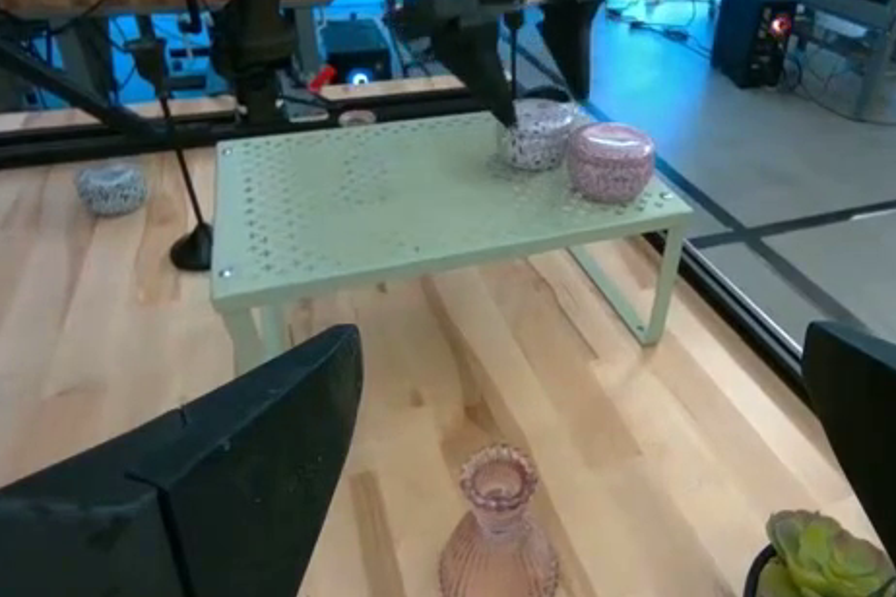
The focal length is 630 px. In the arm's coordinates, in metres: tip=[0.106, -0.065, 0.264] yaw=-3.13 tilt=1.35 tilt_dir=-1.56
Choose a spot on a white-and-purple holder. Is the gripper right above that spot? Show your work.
White-and-purple holder: at (538, 136)
Where the gripper would land: below the image
Offset right in the image ≈ -0.010 m
Offset up in the image ≈ 0.353 m
Image right, in the arm's axes = (cos(yaw), sin(yaw)) = (cos(-3.13), sin(-3.13)) = (-1.000, -0.012)
Image up, in the arm's axes = (-sin(yaw), cos(yaw)) = (0.012, -1.000)
Move = offset right × image right + offset up × image up = -0.010 × (-1.000, -0.012) + 0.353 × (0.012, -1.000) = (0.014, -0.353) m
Target = tip + move = (0.106, -0.065) + (0.014, -0.353) = (0.120, -0.418) m
Length of the move = √(0.014² + (-0.353)²) = 0.353 m
Lined up (within 0.02 m)? 0.353 ≥ 0.02, so no
